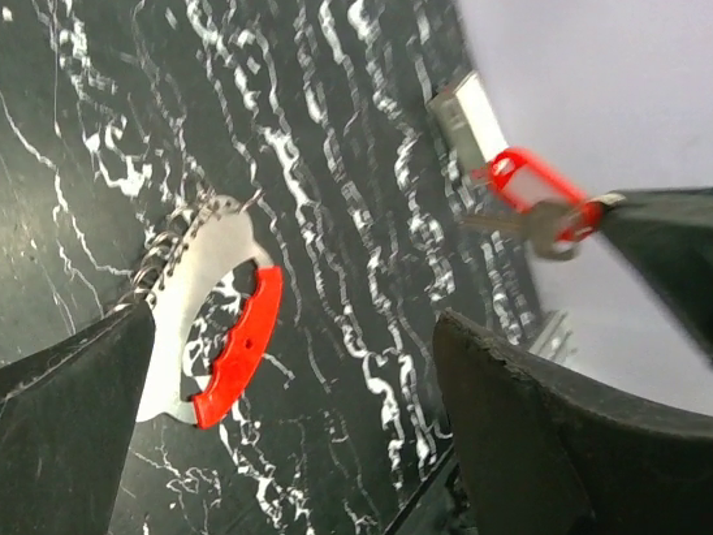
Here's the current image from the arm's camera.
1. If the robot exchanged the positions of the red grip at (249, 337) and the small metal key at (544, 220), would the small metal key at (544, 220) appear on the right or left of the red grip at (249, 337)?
left
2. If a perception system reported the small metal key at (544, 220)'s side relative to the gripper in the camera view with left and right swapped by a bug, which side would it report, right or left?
left
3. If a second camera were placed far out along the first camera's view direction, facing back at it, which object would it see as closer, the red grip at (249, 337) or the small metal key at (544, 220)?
the red grip
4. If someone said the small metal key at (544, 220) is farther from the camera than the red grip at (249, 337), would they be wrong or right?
wrong
